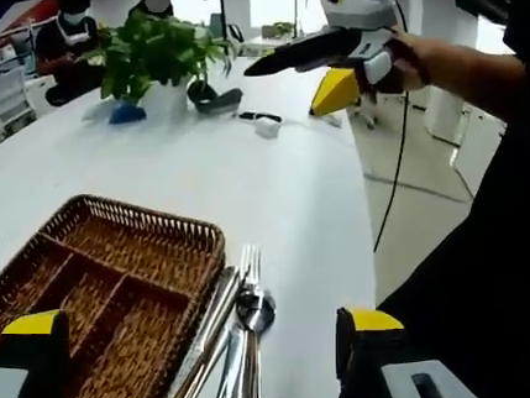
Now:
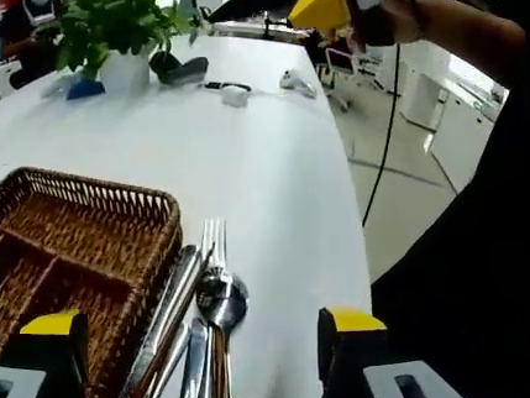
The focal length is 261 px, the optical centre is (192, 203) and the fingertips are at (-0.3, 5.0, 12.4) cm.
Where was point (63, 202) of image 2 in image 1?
[120, 226]
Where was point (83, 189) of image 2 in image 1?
[140, 217]
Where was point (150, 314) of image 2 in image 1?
[199, 319]
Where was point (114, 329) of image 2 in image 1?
[174, 330]
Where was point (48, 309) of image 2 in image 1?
[117, 316]
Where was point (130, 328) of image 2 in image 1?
[187, 330]
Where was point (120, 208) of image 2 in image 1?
[173, 234]
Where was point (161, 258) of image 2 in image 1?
[210, 277]
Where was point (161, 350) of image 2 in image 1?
[207, 347]
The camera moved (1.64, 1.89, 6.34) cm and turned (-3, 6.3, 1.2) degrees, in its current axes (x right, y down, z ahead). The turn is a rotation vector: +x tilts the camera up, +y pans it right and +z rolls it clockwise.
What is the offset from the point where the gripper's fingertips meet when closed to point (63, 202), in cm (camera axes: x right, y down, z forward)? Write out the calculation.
Same point in image 1: (120, 226)
Lens distortion: too large to triangulate
Depth by eye ~ 31.1 cm
Right of the camera ~ -16.9 cm
Down from the camera ~ -0.2 cm
From the fingertips = (right, down, depth) - fingertips = (-16.9, -0.2, 31.1) - (-0.3, 5.0, 12.4) = (-16.6, -5.2, 18.7) cm
Between the fingers? no
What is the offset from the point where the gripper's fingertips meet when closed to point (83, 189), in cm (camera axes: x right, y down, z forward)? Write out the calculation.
Same point in image 1: (140, 217)
Lens distortion: too large to triangulate
Depth by eye ~ 28.4 cm
Right of the camera ~ -12.7 cm
Down from the camera ~ -1.6 cm
From the fingertips = (right, down, depth) - fingertips = (-12.7, -1.6, 28.4) - (-0.3, 5.0, 12.4) = (-12.4, -6.6, 16.0) cm
Between the fingers? no
